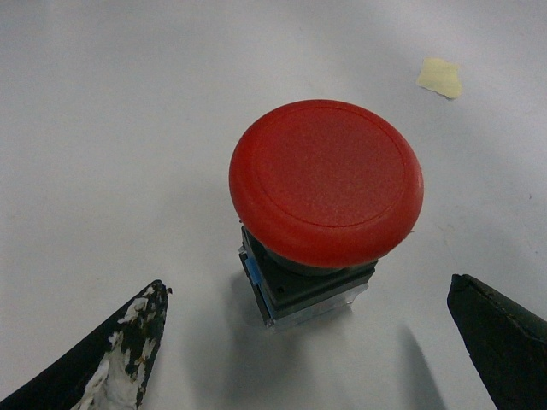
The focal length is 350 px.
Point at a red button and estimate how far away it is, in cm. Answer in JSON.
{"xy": [327, 183], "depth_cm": 6.7}
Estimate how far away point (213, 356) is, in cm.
11.4
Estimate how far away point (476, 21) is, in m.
0.231
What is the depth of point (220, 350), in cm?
11.5
